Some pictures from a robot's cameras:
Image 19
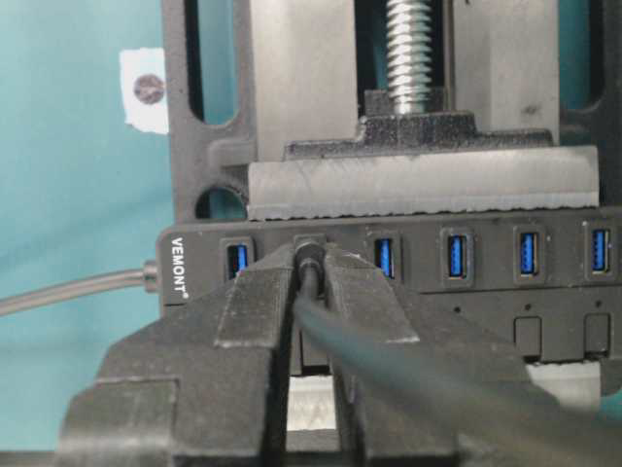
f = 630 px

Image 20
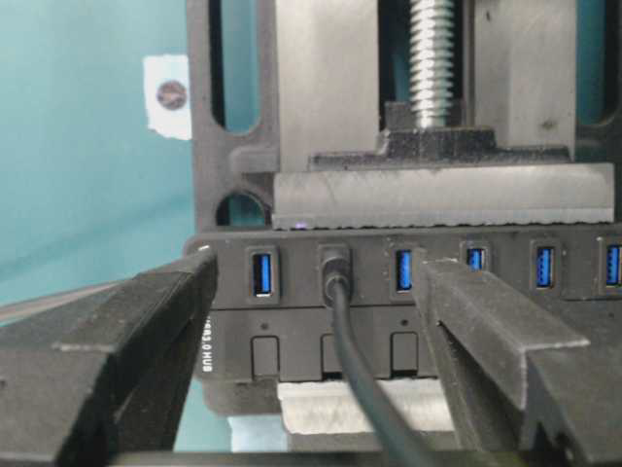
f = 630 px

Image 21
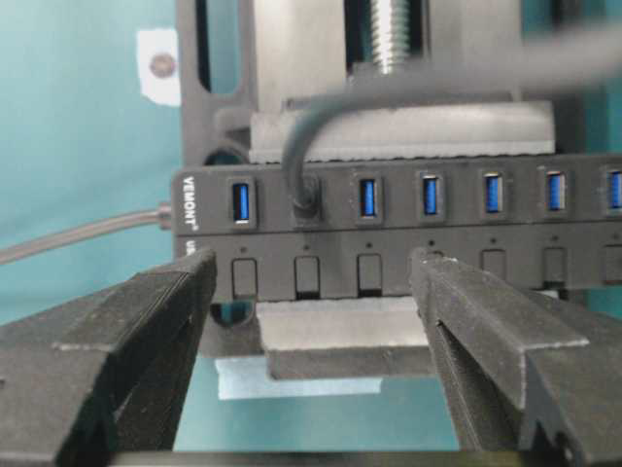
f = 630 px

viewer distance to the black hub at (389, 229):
21 cm.
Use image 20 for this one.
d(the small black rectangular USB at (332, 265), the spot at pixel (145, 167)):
9 cm.
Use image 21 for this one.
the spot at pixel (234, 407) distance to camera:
27 cm.
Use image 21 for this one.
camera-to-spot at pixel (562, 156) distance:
21 cm.
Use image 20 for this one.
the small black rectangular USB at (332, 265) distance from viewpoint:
18 cm.
